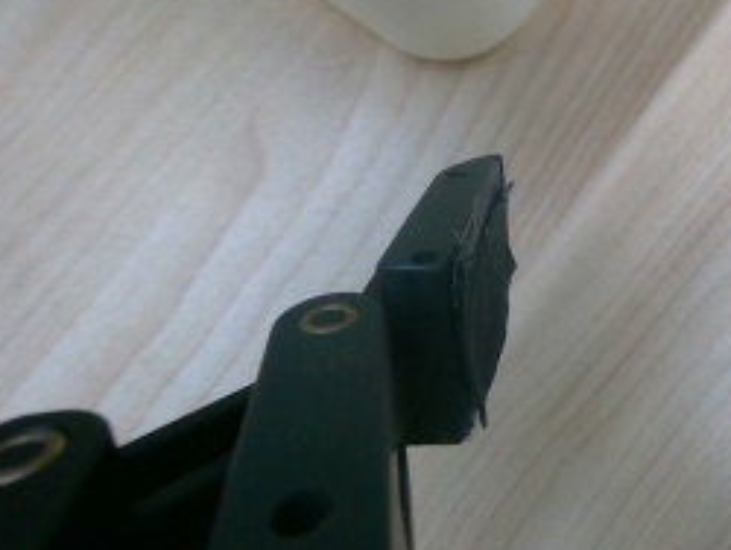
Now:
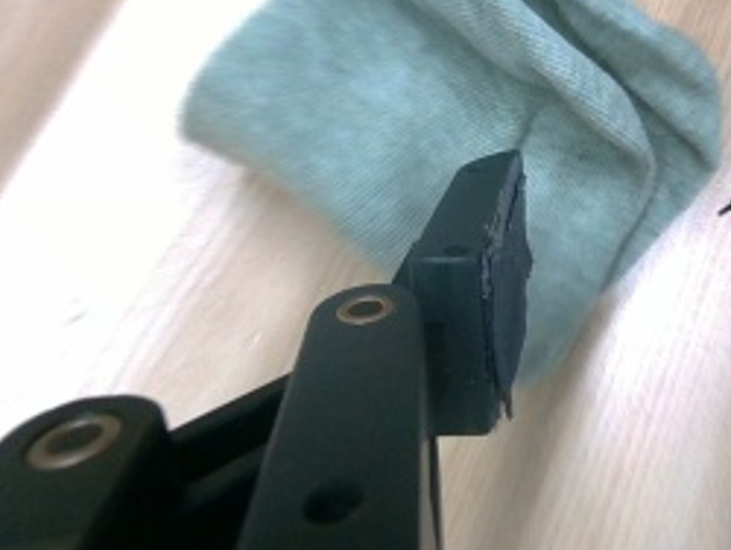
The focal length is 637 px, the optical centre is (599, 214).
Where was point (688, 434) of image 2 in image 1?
out of view
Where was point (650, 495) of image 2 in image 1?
out of view
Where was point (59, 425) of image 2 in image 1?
on the gripper
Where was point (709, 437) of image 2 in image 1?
out of view
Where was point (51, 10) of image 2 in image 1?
out of view
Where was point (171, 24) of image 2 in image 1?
out of view
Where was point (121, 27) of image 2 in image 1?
out of view
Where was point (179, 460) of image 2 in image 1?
on the gripper
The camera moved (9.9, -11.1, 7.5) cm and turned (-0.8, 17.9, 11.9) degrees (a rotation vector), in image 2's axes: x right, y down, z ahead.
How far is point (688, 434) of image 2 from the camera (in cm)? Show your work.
In image 1: out of view, so can't triangulate
Estimated depth ≈ 14.8 cm
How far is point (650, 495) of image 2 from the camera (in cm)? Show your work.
In image 1: out of view, so can't triangulate
Estimated depth ≈ 14.3 cm
